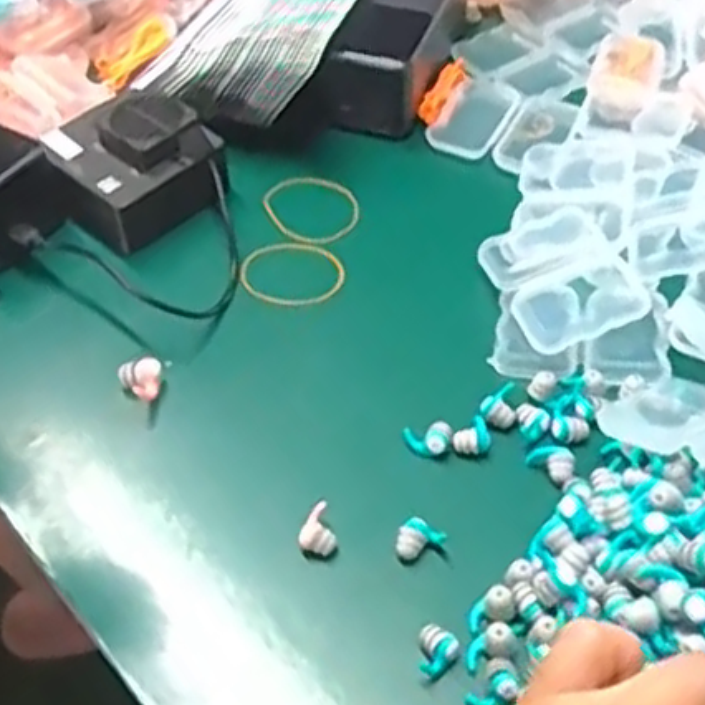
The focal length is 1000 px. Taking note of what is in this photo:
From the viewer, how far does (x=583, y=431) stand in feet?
1.38

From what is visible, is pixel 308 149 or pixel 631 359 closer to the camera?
pixel 631 359

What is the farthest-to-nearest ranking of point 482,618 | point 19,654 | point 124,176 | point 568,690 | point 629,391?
point 19,654
point 124,176
point 629,391
point 482,618
point 568,690

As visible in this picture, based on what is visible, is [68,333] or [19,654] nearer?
[68,333]

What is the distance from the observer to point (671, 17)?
59.8cm

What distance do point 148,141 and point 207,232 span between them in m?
0.05

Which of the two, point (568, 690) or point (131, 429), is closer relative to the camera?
point (568, 690)

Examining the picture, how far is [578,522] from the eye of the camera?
14.83 inches

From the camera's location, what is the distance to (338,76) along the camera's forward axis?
1.782 ft

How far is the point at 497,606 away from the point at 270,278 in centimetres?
19.9

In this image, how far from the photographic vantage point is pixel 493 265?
18.60 inches

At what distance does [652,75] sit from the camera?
0.56 m

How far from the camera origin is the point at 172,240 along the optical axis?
506mm

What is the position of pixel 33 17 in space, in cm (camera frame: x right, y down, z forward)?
(-18.7, -19.6, 57.8)

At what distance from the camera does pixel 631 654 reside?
29.4cm

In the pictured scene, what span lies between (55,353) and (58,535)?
94mm

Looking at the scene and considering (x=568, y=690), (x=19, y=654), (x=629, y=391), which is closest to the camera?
(x=568, y=690)

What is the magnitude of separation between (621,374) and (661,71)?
0.703 ft

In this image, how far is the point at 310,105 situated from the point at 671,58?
21.2 cm

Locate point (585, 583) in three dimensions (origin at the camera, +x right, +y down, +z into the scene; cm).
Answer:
(8.1, 8.0, 35.6)

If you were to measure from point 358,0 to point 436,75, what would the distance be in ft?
0.21

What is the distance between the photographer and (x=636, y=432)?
390 millimetres

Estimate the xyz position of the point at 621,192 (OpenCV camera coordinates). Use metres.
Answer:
(0.133, -0.079, 0.499)
